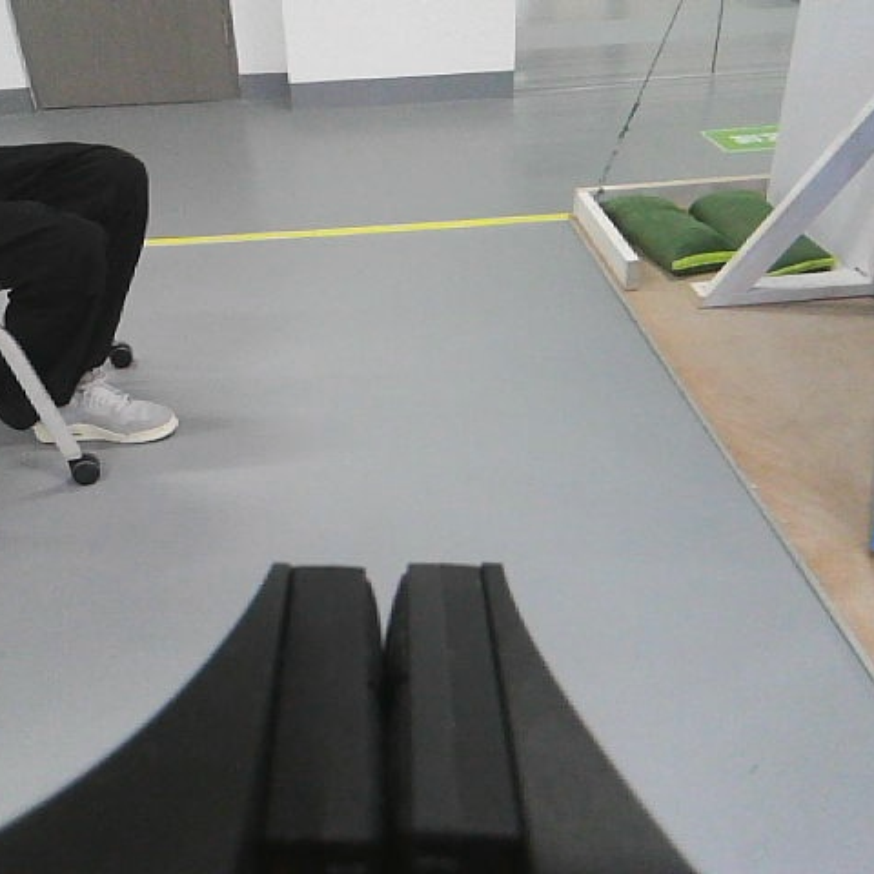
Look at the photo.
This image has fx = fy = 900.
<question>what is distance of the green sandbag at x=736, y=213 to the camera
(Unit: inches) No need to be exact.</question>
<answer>95 inches</answer>
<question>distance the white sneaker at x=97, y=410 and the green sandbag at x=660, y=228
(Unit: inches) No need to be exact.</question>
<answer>58 inches</answer>
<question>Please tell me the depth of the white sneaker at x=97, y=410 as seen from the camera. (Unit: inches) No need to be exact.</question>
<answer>70 inches</answer>
